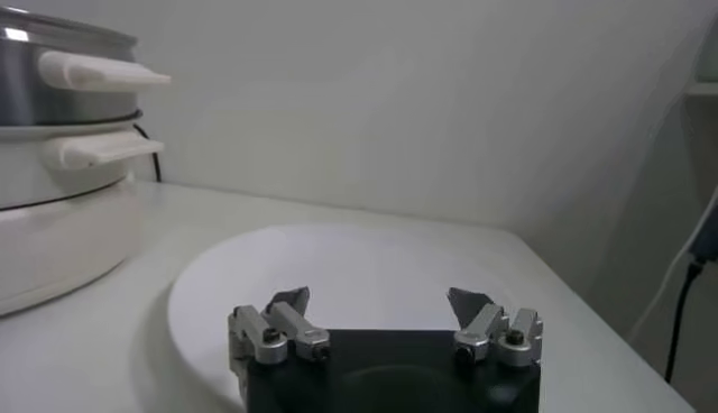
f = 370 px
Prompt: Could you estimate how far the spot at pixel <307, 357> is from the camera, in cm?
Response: Looks like 14.2 centimetres.

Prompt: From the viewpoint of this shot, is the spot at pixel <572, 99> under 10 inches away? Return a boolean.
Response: false

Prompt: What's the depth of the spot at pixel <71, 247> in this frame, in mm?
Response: I'd estimate 306 millimetres.

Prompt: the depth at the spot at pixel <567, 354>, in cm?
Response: Maybe 33.5 centimetres.

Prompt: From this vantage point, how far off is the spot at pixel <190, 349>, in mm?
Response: Looks like 252 millimetres.

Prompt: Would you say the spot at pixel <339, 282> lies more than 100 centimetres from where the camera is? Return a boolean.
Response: false

